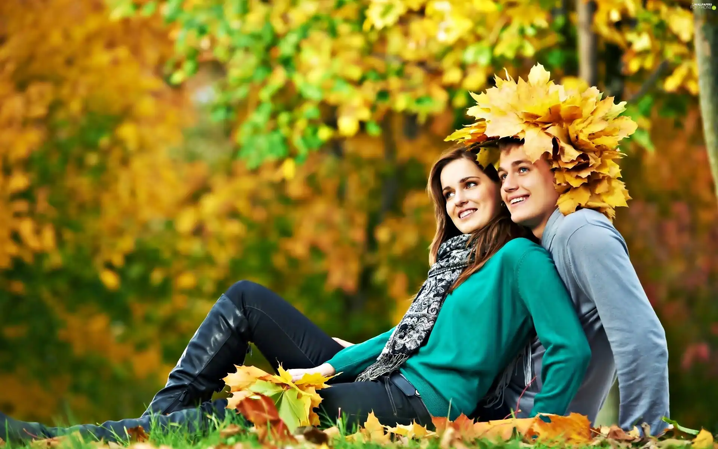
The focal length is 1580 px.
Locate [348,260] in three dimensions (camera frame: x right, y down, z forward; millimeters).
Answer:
(-125, 429, 18625)

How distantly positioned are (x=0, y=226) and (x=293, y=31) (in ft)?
12.9

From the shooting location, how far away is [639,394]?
549 cm

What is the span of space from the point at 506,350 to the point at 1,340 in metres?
12.2

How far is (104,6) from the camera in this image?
17.6 meters

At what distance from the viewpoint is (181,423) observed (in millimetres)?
5844

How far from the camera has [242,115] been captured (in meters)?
20.2

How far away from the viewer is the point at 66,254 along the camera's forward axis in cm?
1637

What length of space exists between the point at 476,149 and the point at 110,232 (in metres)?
11.1

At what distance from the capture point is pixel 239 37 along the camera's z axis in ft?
40.7

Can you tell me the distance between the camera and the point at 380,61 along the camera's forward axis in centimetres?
1284

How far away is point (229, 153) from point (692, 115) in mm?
7271

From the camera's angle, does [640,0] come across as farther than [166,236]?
No

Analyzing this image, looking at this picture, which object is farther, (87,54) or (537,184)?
(87,54)

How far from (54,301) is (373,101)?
21.6 feet

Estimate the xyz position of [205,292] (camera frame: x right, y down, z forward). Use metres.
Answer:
(-1.87, 0.82, 19.28)

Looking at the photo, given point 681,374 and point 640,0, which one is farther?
point 681,374

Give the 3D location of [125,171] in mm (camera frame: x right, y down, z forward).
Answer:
(-2549, -574, 17266)

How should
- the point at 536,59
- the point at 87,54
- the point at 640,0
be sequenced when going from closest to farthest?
the point at 640,0
the point at 536,59
the point at 87,54

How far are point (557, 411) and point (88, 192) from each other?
1198 cm

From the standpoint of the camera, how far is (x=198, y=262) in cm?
1937

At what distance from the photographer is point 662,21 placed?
34.7 ft

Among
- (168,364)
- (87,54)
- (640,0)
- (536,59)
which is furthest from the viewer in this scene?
(168,364)
